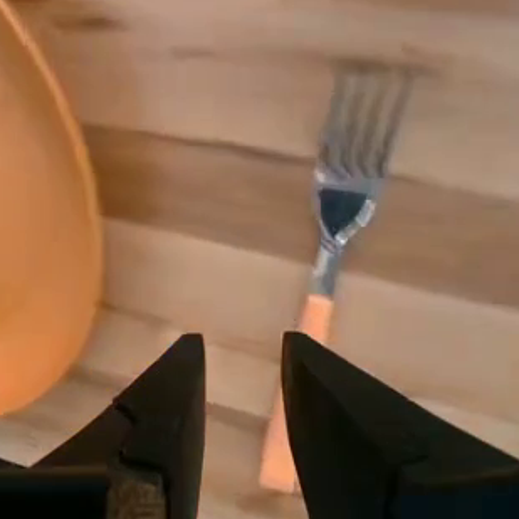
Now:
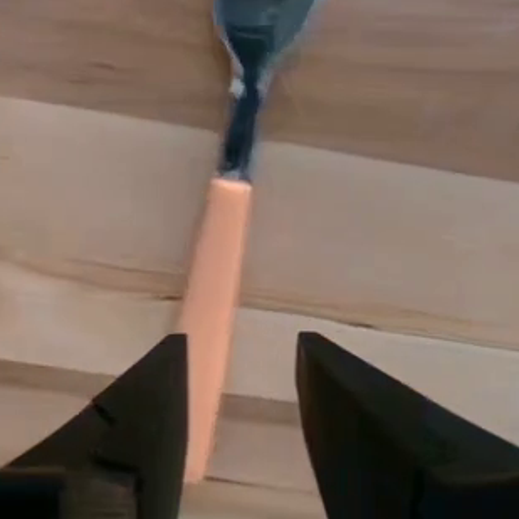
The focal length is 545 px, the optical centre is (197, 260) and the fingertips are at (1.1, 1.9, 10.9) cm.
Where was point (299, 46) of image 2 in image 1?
[364, 222]
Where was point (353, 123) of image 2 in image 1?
[400, 266]
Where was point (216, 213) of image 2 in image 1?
[309, 312]
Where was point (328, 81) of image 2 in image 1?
[383, 242]
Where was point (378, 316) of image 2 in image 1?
[424, 390]
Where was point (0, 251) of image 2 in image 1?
[172, 322]
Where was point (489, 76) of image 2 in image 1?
[486, 245]
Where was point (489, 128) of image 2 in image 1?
[490, 275]
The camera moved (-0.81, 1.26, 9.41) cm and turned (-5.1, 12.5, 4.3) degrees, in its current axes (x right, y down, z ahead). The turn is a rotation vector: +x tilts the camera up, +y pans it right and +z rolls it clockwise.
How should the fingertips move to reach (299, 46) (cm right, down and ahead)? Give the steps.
Same point in image 1: (364, 222)
Lens distortion: small
Without the rotation = (364, 222) rotated by (5.1, -12.5, -4.3) degrees = (236, 168)
Shift in y = 168 − 46 = 122 px
Pixels from centre = 168 − 260 = -92 px
Depth = (focal length × move down − pixels from centre × move ahead) ÷ shift = (545 × 1.26 − (-92) × 9.41) ÷ 122 = (686.7 − (-865.72)) ÷ 122 = 1552.42 ÷ 122 = 12.7 cm
Right of the camera = (x − centre x) × depth ÷ focal length = (299 − 197) × 12.7 ÷ 545 = 2.4 cm
Down from the camera = (y − centre y) × depth ÷ focal length = (46 − 260) × 12.7 ÷ 545 = -5.0 cm
Offset = (right, down, depth) − fingertips = (2.4, -5.0, 12.7) − (1.1, 1.9, 10.9) = (1.3, -6.9, 1.8) cm
Would closing now pinch that exact spot? no
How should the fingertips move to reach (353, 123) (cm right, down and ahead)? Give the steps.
Same point in image 1: (400, 266)
Lens distortion: small
Without the rotation = (400, 266) rotated by (5.1, -12.5, -4.3) degrees = (272, 208)
Shift in y = 208 − 123 = 85 px
Pixels from centre = 208 − 260 = -52 px
Depth = (focal length × move down − pixels from centre × move ahead) ÷ shift = (545 × 1.26 − (-52) × 9.41) ÷ 85 = (686.7 − (-489.32)) ÷ 85 = 1176.02 ÷ 85 = 13.8 cm
Right of the camera = (x − centre x) × depth ÷ focal length = (353 − 197) × 13.8 ÷ 545 = 4.0 cm
Down from the camera = (y − centre y) × depth ÷ focal length = (123 − 260) × 13.8 ÷ 545 = -3.5 cm
Offset = (right, down, depth) − fingertips = (4.0, -3.5, 13.8) − (1.1, 1.9, 10.9) = (2.9, -5.4, 2.9) cm
Would closing now pinch that exact spot? no
